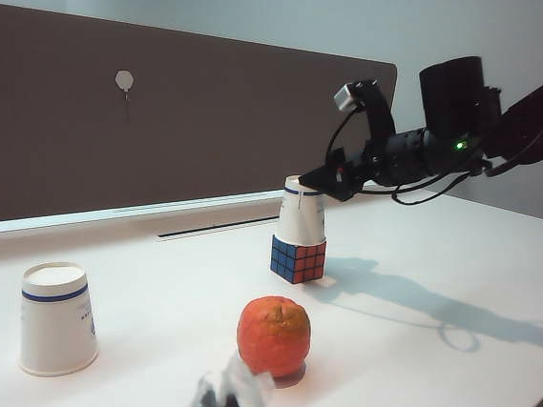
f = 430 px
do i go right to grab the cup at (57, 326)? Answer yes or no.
No
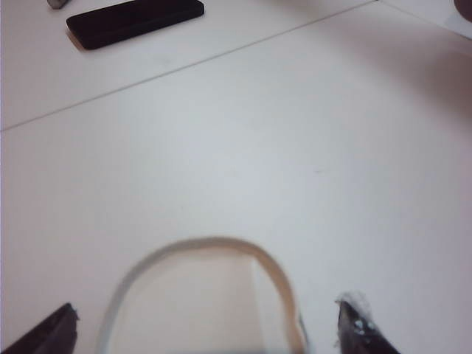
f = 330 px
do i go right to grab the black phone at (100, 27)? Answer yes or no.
No
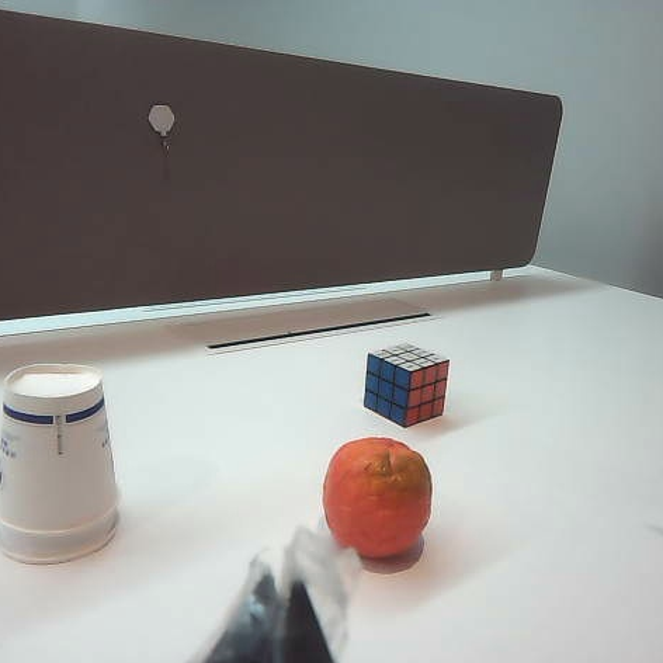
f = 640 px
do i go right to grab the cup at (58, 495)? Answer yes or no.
No
